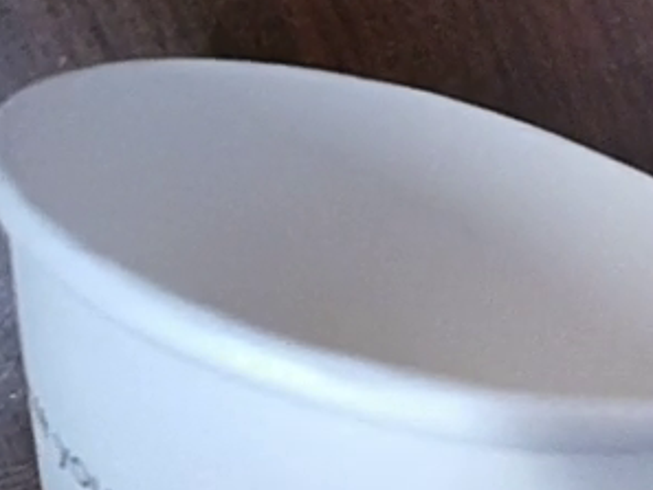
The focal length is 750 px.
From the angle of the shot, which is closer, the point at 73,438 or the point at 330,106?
the point at 73,438

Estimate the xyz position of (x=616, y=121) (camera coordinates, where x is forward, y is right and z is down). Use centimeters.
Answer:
(12.8, 5.3, -2.2)

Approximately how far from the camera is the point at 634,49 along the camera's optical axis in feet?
0.41

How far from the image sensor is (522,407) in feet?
0.15

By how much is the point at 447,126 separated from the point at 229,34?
0.123 feet

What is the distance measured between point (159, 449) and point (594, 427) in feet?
0.10

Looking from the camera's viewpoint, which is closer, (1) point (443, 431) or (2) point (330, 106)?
(1) point (443, 431)

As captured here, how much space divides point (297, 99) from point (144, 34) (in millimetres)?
30

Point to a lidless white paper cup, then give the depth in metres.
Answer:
(352, 442), 0.046 metres

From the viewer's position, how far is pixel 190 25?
11.3 cm

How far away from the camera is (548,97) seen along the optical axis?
0.410 ft

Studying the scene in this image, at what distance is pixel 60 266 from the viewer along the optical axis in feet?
0.17

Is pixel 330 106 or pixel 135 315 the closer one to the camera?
pixel 135 315

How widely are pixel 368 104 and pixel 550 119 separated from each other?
1.54 inches

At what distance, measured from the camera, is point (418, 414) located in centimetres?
4.5

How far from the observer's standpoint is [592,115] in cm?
12.7

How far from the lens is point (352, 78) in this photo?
0.370ft

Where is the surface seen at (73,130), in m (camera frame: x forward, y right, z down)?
(0.077, -0.027, -0.012)
